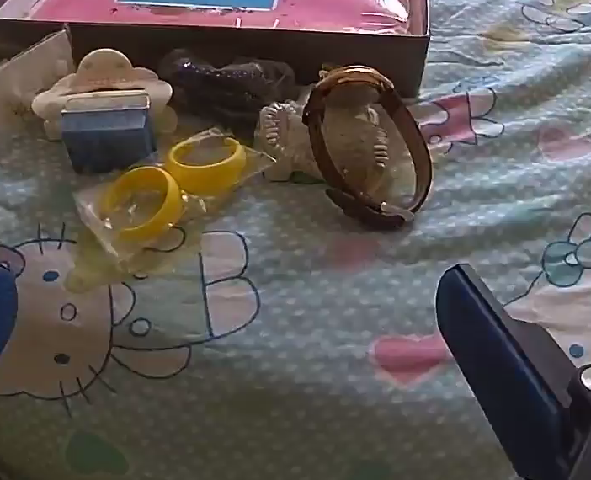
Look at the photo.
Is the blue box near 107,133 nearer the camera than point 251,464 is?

no

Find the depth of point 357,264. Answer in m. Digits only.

0.216

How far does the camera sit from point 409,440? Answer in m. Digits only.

0.182

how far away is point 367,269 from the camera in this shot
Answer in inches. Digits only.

8.4

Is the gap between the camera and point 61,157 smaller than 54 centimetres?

yes

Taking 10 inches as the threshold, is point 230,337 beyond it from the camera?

no

